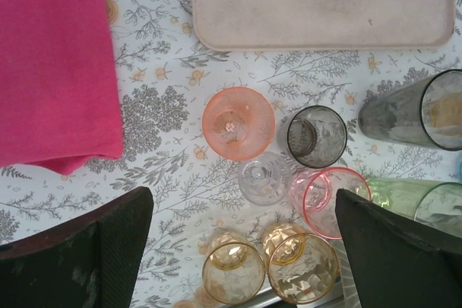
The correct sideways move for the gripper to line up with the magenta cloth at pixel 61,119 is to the left.
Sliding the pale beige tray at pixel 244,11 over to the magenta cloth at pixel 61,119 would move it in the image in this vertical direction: down.
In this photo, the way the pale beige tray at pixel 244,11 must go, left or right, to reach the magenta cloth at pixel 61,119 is left.
